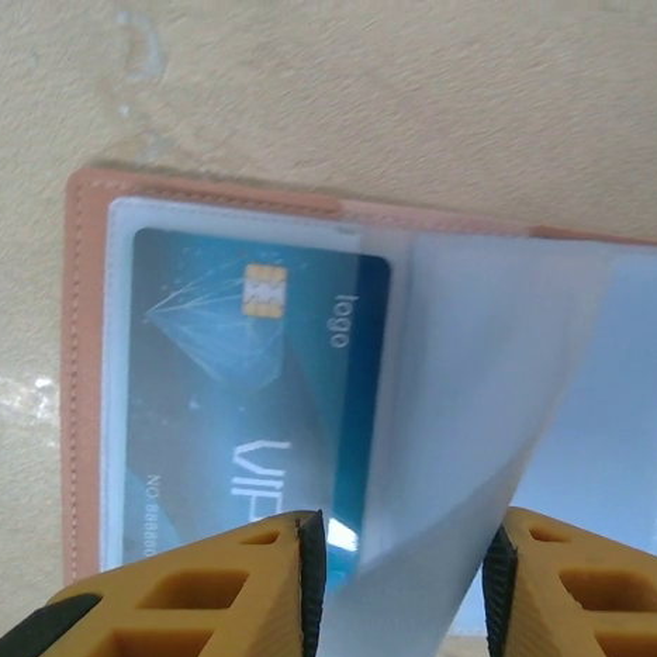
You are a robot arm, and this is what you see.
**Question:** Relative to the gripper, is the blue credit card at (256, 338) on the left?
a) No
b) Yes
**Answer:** b) Yes

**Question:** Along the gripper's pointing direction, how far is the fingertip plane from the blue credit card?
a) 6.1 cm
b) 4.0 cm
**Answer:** b) 4.0 cm

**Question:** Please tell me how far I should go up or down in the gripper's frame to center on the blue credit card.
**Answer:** 1.6 cm up

